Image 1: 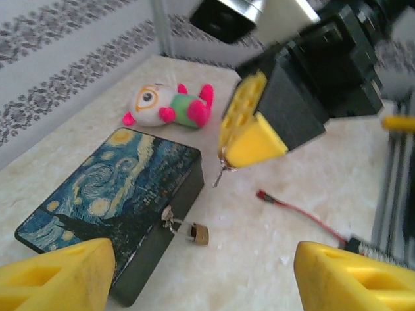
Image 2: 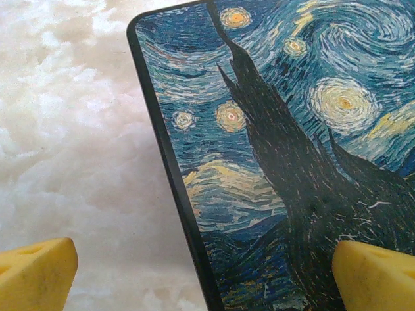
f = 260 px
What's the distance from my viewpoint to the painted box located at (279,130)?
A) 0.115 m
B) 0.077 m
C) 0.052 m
A
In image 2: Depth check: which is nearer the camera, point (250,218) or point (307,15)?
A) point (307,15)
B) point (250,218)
B
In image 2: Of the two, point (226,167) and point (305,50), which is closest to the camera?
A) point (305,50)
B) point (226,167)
B
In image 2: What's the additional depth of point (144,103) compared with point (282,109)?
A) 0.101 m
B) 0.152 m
A
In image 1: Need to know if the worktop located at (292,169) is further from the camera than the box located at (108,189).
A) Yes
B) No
A
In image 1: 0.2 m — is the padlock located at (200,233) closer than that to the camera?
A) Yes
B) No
B
